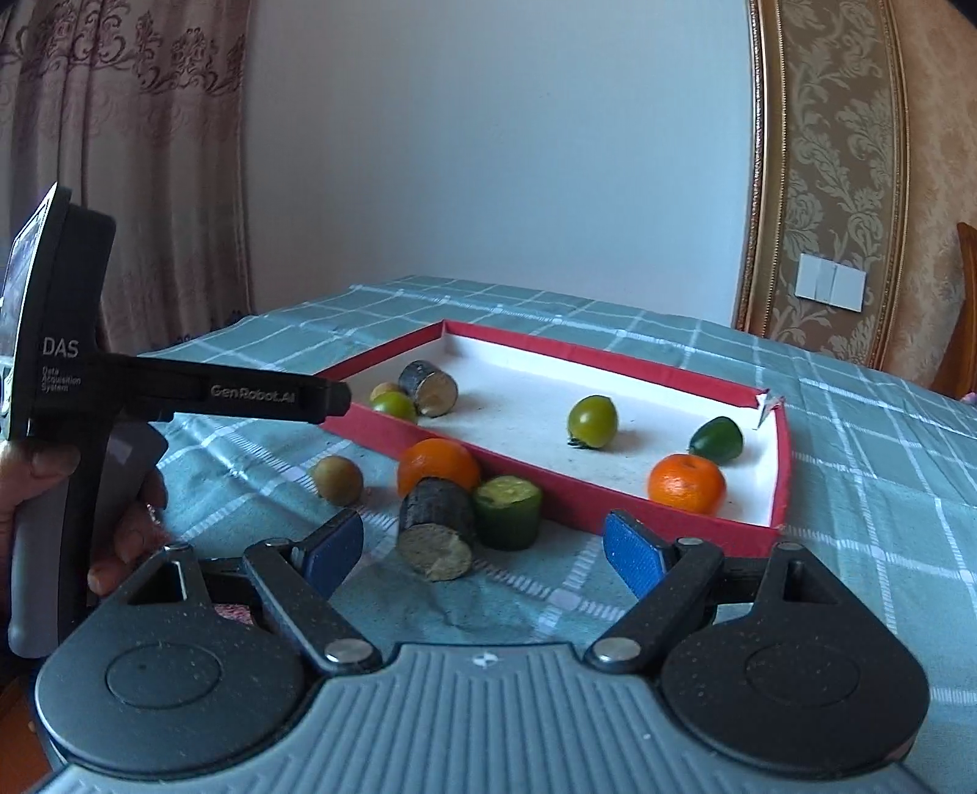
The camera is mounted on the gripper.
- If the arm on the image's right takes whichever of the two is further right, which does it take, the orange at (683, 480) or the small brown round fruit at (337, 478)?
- The orange.
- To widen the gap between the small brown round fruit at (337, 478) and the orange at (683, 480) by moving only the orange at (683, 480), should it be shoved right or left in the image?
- Right.
